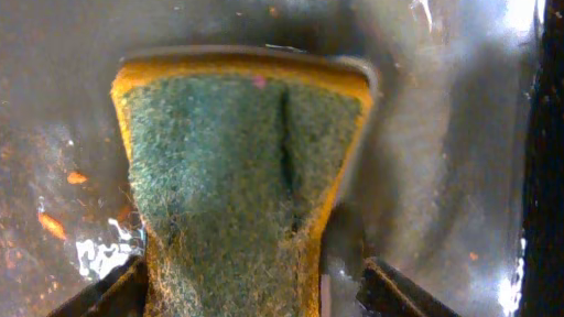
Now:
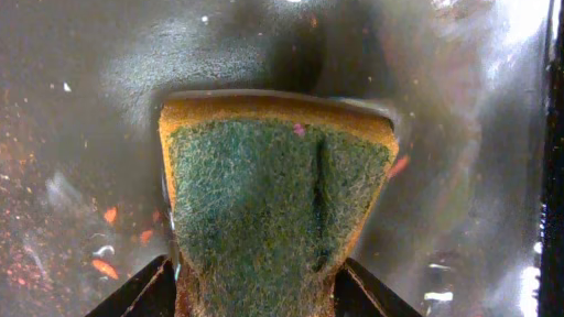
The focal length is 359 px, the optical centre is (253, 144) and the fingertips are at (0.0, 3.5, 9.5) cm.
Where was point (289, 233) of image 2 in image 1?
[255, 197]
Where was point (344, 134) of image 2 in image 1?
[310, 86]
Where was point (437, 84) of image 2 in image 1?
[420, 35]
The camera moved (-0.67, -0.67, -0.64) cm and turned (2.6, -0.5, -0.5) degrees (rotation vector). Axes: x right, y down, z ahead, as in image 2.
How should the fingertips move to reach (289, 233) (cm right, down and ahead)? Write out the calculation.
Match in image 1: (255, 197)
Lens distortion: small
Corrected for the turn = (255, 197) rotated by (-2.6, 0.5, 0.5) degrees = (258, 214)
Shift in x = 258 - 289 = -31 px
Pixels from centre = 258 - 253 = 5 px
Depth = (focal length * move right - pixels from centre * move ahead) / shift = (359 * (-0.67) - 5 * (-0.64)) / (-31) = (-240.53 - (-3.2)) / (-31) = -237.33 / (-31) = 7.7 cm
Right of the camera = (x - centre x) * depth / focal length = (289 - 253) * 7.7 / 359 = 0.8 cm
Down from the camera = (y - centre y) * depth / focal length = (233 - 144) * 7.7 / 359 = 1.9 cm
From the fingertips = (right, down, depth) - fingertips = (0.8, 1.9, 7.7) - (0.0, 3.5, 9.5) = (0.8, -1.6, -1.8) cm
Is that point where the fingertips would close? no
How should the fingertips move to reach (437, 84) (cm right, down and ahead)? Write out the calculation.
Match in image 1: (420, 35)
Lens distortion: small
Corrected for the turn = (420, 35) rotated by (-2.6, 0.5, 0.5) degrees = (423, 54)
Shift in y = 54 - 84 = -30 px
Pixels from centre = 54 - 144 = -90 px
Depth = (focal length * move down - pixels from centre * move ahead) / shift = (359 * (-0.67) - (-90) * (-0.64)) / (-30) = (-240.53 - 57.6) / (-30) = -298.13 / (-30) = 9.9 cm
Right of the camera = (x - centre x) * depth / focal length = (437 - 253) * 9.9 / 359 = 5.1 cm
Down from the camera = (y - centre y) * depth / focal length = (84 - 144) * 9.9 / 359 = -1.7 cm
From the fingertips = (right, down, depth) - fingertips = (5.1, -1.7, 9.9) - (0.0, 3.5, 9.5) = (5.1, -5.2, 0.4) cm
Is that point where the fingertips would close? no
